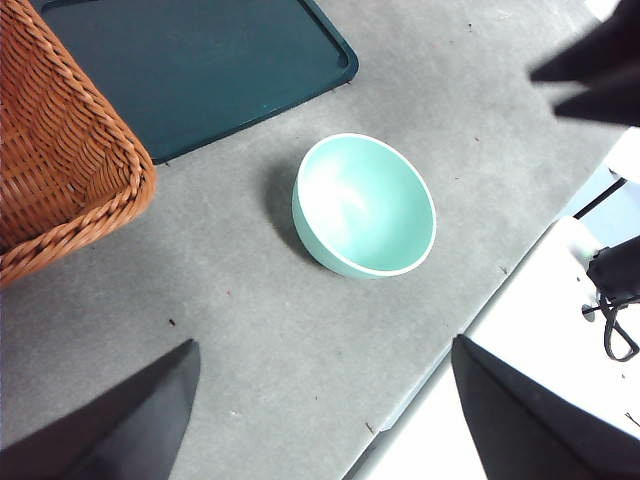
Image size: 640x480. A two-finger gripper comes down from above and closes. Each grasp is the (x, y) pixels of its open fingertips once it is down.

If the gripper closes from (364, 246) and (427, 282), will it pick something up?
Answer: Yes

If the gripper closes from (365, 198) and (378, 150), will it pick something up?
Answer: Yes

